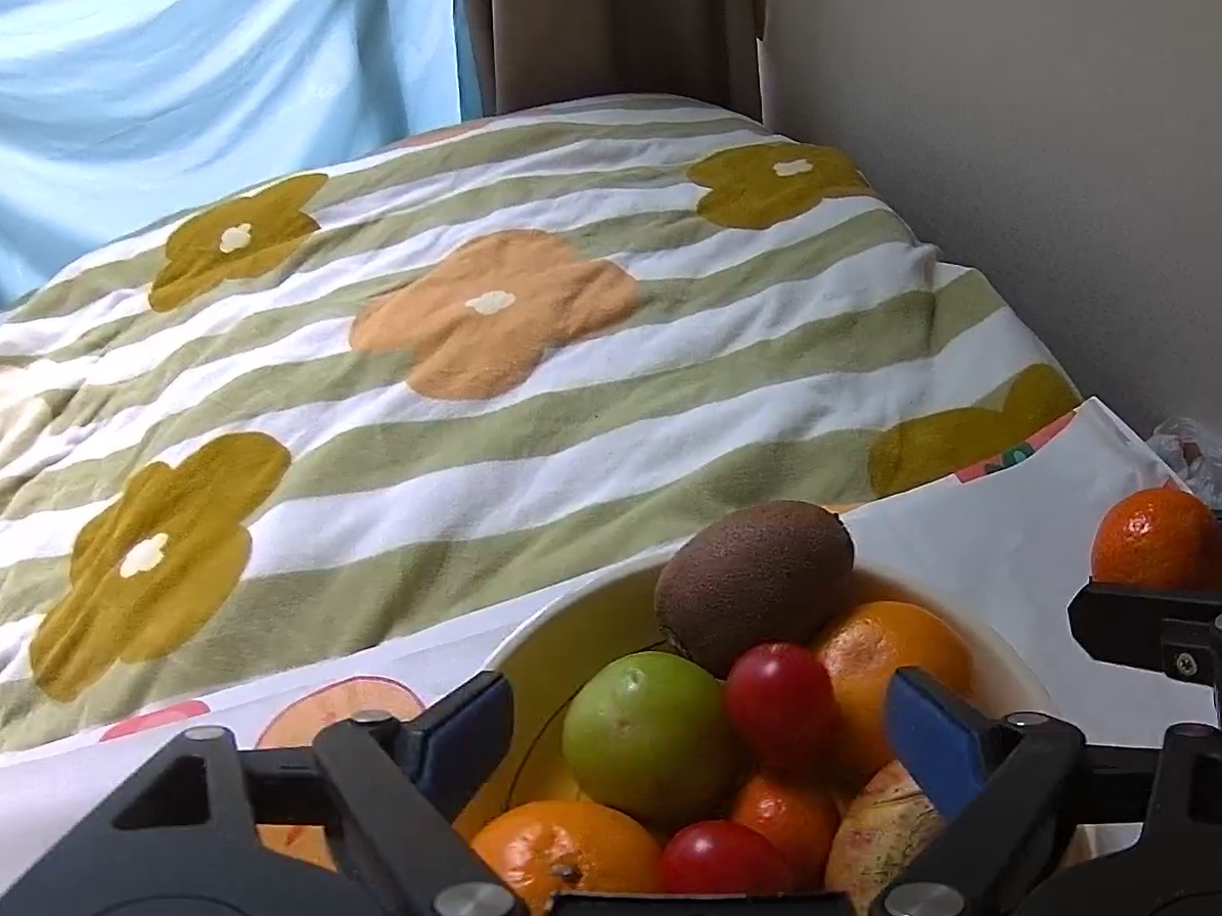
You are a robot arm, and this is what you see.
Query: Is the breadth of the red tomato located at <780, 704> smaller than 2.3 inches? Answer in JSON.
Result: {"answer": true}
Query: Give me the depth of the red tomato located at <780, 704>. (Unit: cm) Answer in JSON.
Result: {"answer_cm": 19.9}
